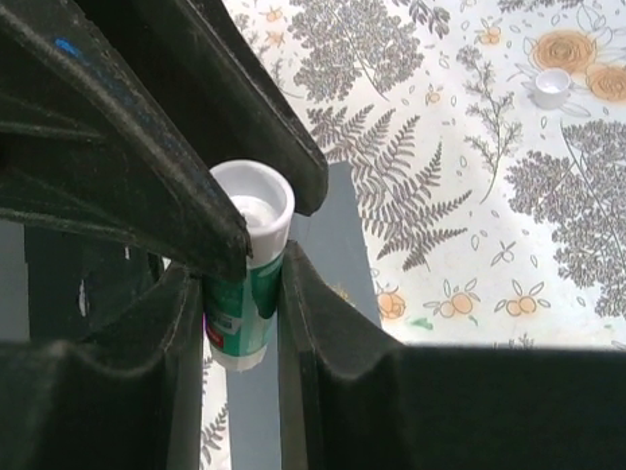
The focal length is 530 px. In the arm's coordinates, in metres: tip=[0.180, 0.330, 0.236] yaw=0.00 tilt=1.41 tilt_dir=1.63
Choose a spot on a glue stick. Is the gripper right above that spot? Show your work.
Glue stick: at (240, 309)
Going straight down, the gripper lands at: (245, 251)
Error right in the picture ~ 0.006 m
Error up in the picture ~ -0.023 m
Picture right, in the arm's axes = (cos(yaw), sin(yaw)) = (cos(0.00), sin(0.00)) = (1.000, 0.000)
Picture up, in the arm's axes = (-sin(yaw), cos(yaw)) = (0.000, 1.000)
Move = error right * picture right + error up * picture up = 0.006 * (1.000, 0.000) + (-0.023) * (0.000, 1.000) = (0.006, -0.023) m
New position = tip + move = (0.180, 0.330) + (0.006, -0.023) = (0.186, 0.307) m
Length of the move = sqrt(0.006**2 + (-0.023)**2) = 0.024 m
Lined up (within 0.02 m)? 0.024 >= 0.02, so no
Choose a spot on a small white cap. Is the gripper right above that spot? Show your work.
Small white cap: at (551, 93)
Going straight down, the gripper lands at: (245, 251)
Error right in the picture ~ 0.140 m
Error up in the picture ~ 0.172 m
Picture right, in the arm's axes = (cos(yaw), sin(yaw)) = (cos(0.00), sin(0.00)) = (1.000, 0.000)
Picture up, in the arm's axes = (-sin(yaw), cos(yaw)) = (0.000, 1.000)
Move = error right * picture right + error up * picture up = 0.140 * (1.000, 0.000) + 0.172 * (0.000, 1.000) = (0.140, 0.172) m
New position = tip + move = (0.180, 0.330) + (0.140, 0.172) = (0.320, 0.502) m
Length of the move = sqrt(0.140**2 + 0.172**2) = 0.222 m
Lined up (within 0.02 m)? 0.222 >= 0.02, so no
